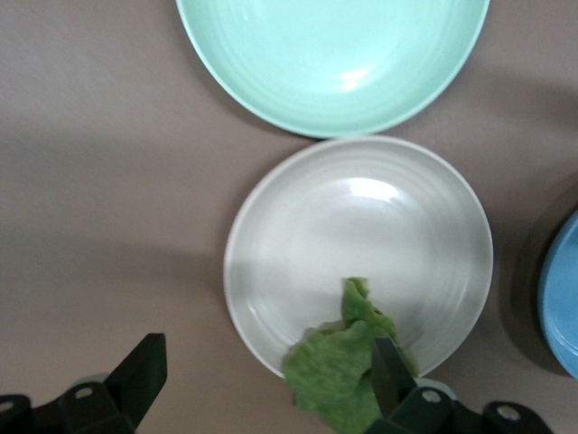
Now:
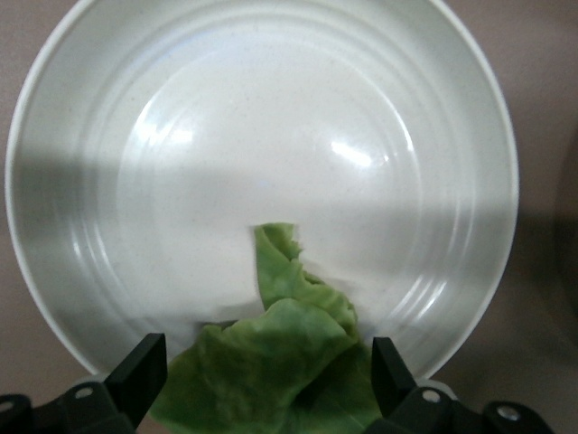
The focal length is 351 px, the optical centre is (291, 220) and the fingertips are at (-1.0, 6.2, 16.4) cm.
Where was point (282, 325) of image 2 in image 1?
[358, 335]
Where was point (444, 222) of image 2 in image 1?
[450, 282]
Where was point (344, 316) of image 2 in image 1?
[392, 331]
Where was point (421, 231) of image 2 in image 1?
[436, 285]
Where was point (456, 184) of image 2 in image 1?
[459, 260]
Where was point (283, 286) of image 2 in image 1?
[358, 313]
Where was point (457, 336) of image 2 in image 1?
[455, 343]
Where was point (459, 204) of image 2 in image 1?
[459, 272]
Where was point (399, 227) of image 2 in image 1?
[424, 281]
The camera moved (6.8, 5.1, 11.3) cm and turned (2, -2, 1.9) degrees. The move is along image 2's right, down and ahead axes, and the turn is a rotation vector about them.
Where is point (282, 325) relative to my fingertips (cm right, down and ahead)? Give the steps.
Same point in image 1: (358, 335)
Lens distortion: small
Without the rotation = (358, 335) rotated by (-2, 2, -1.9) degrees = (376, 347)
Parallax in x = 376 - 282 = 94 px
Pixels from centre = 376 - 291 = 85 px
Depth = (focal length * move right - pixels from centre * move ahead) / parallax = (351 * 6.8 - 85 * 11.3) / 94 = (2386.8 - 960.5) / 94 = 1426.3 / 94 = 15.2 cm
Right of the camera = (x - centre x) * depth / focal length = (282 - 291) * 15.2 / 351 = -0.4 cm
Down from the camera = (y - centre y) * depth / focal length = (325 - 220) * 15.2 / 351 = 4.5 cm
Offset = (right, down, depth) - fingertips = (-0.4, 4.5, 15.2) - (-1.0, 6.2, 16.4) = (0.6, -1.7, -1.2) cm
Would closing now pinch that exact spot? maybe
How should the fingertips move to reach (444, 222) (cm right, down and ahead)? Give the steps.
Same point in image 1: (450, 282)
Lens distortion: small
Without the rotation = (450, 282) rotated by (-2, 2, -1.9) degrees = (468, 290)
Parallax in y = 290 - 222 = 68 px
Pixels from centre = 290 - 220 = 70 px
Depth = (focal length * move down - pixels from centre * move ahead) / parallax = (351 * 5.1 - 70 * 11.3) / 68 = (1790.1 - 791) / 68 = 999.1 / 68 = 14.7 cm
Right of the camera = (x - centre x) * depth / focal length = (444 - 291) * 14.7 / 351 = 6.4 cm
Down from the camera = (y - centre y) * depth / focal length = (222 - 220) * 14.7 / 351 = 0.1 cm
Offset = (right, down, depth) - fingertips = (6.4, 0.1, 14.7) - (-1.0, 6.2, 16.4) = (7.4, -6.1, -1.7) cm
Would closing now pinch that exact spot? no
